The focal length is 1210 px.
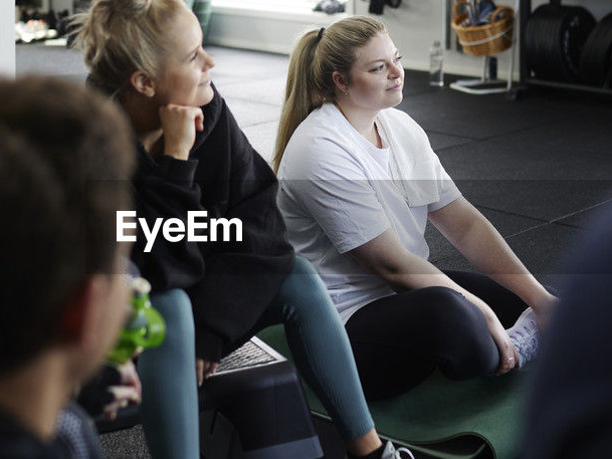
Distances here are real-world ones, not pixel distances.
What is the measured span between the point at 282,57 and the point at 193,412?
684cm

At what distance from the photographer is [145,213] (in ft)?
7.23

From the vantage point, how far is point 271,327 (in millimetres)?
3029

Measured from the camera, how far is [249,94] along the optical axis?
725 cm

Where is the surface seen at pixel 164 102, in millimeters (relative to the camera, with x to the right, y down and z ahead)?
(-269, -240, 2295)

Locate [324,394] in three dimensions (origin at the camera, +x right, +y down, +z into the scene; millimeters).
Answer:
(35, 324, 2389)

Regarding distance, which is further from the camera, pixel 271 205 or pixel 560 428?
pixel 271 205

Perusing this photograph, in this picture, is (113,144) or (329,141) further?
(329,141)

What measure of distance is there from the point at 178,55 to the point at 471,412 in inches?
42.1

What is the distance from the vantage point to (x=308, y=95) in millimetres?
2801

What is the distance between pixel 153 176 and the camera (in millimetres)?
2221

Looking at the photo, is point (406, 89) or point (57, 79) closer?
point (57, 79)

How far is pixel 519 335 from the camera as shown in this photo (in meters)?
2.79

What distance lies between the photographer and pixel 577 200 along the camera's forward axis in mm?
4838

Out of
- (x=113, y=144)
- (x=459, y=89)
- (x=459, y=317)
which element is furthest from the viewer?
(x=459, y=89)

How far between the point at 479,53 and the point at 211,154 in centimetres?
518

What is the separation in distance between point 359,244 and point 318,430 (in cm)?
46

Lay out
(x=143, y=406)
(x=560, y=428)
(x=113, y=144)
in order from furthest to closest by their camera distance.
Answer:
1. (x=143, y=406)
2. (x=113, y=144)
3. (x=560, y=428)

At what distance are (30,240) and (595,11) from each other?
681cm

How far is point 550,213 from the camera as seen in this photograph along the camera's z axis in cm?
464

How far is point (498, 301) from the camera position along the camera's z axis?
9.57ft

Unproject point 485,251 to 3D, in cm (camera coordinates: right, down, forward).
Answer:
(43, 5, 292)

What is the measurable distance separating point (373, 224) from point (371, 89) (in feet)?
1.02
